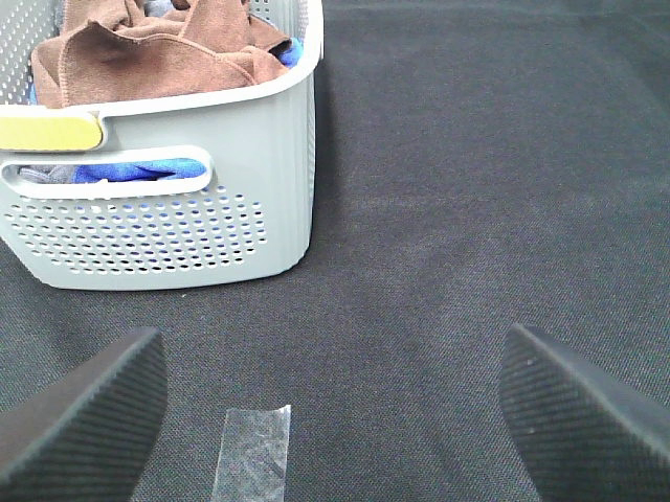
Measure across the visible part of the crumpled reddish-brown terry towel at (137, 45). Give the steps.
True size ~ 24.1 cm
Endpoints: (30, 57), (282, 31)
Apparent size = sqrt((282 - 30)**2 + (57 - 31)**2) = 253 px
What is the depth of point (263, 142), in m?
0.310
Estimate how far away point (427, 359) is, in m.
0.386
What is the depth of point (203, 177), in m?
0.320
